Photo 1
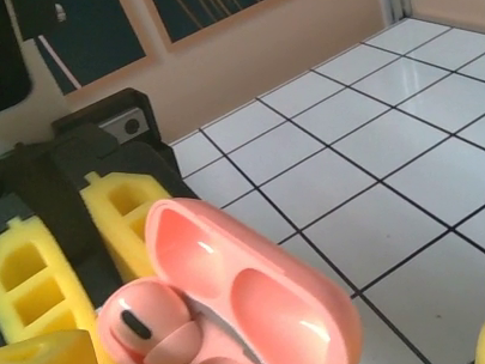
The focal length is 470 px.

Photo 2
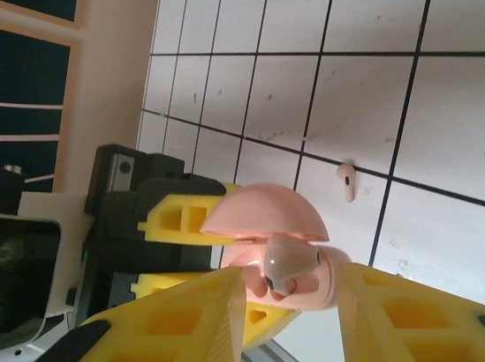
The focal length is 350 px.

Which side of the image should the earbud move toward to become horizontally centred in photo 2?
left
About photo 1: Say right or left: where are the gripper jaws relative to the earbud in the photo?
right
